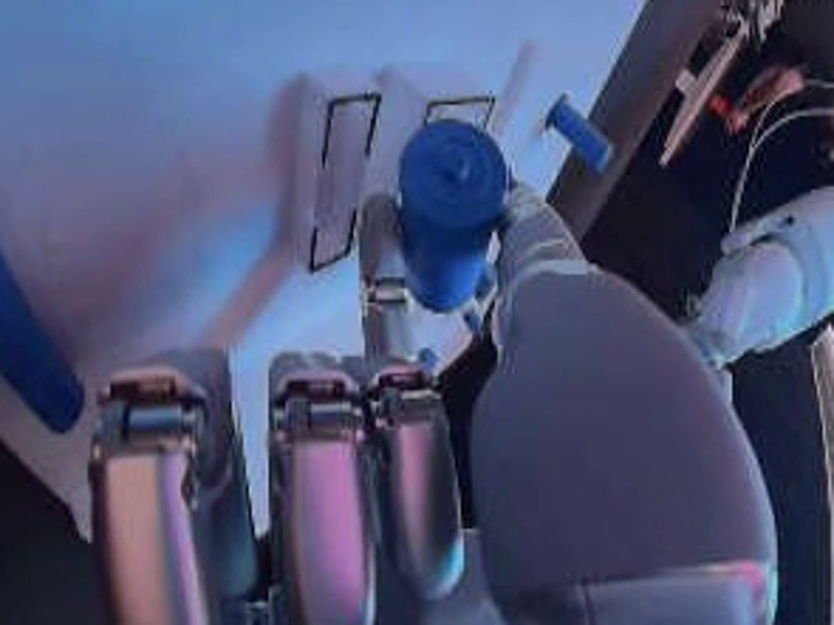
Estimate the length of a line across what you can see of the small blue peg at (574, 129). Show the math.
Actual size ≈ 4.4 cm
Endpoints: (551, 106), (607, 162)
Apparent size = √((607 - 551)² + (162 - 106)²) = 79 px
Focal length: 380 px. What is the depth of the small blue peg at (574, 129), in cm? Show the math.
Distance = focal length · actual size / apparent size = 380 · 4.4 / 79 = 21.2 cm
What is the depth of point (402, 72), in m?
0.12
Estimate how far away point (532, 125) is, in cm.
22.3
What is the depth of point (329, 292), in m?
0.17
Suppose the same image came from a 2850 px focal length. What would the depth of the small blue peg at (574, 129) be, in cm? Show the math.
Distance = focal length · actual size / apparent size = 2850 · 4.4 / 79 = 158.7 cm
